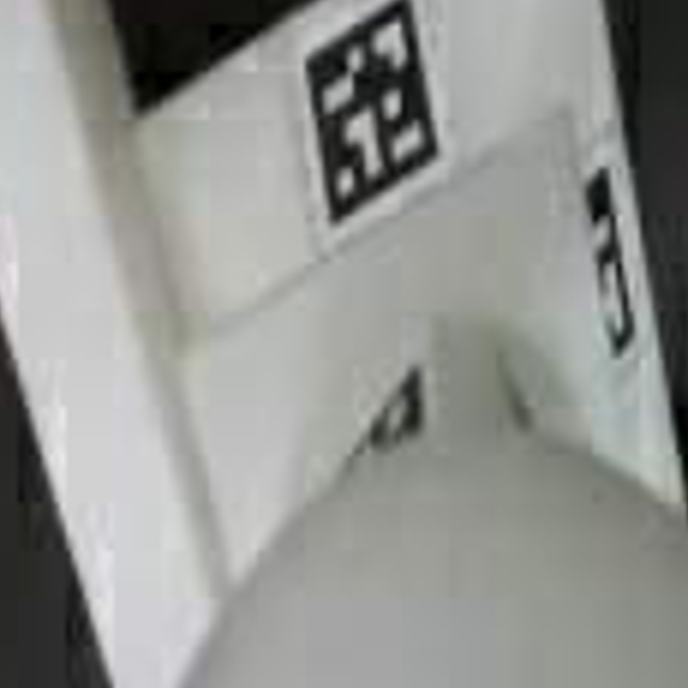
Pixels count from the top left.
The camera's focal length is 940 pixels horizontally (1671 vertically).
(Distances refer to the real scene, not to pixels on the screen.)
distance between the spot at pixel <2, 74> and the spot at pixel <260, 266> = 46 millimetres
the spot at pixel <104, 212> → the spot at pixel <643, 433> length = 101 millimetres
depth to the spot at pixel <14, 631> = 207 millimetres
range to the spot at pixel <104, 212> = 161 millimetres
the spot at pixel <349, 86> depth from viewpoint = 171 millimetres
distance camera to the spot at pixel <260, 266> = 174 millimetres
